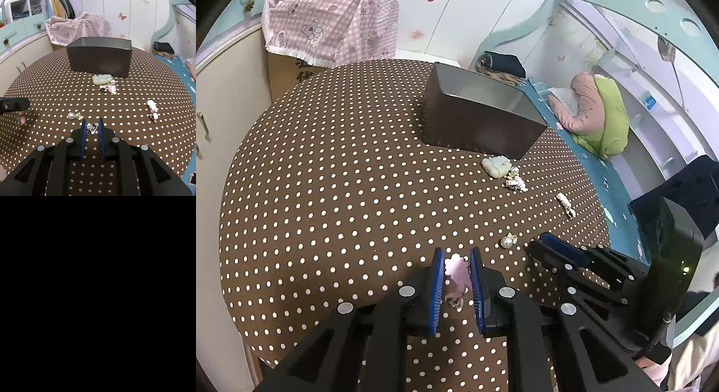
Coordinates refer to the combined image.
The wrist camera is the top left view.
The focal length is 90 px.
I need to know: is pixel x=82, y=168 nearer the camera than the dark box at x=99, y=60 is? Yes.
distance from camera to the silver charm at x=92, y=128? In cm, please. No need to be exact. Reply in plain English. The distance between the lens and the silver charm at x=92, y=128 is 13cm.
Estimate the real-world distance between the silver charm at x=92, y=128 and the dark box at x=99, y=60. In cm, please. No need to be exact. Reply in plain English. The real-world distance between the silver charm at x=92, y=128 and the dark box at x=99, y=60 is approximately 14cm.
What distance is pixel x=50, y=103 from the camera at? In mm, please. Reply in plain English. In this image, the depth of pixel x=50, y=103 is roughly 162mm.
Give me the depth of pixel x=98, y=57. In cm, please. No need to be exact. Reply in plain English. The range from the camera to pixel x=98, y=57 is 18cm.
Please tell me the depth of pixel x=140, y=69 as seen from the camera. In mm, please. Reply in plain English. The estimated depth of pixel x=140, y=69 from the camera is 229mm.
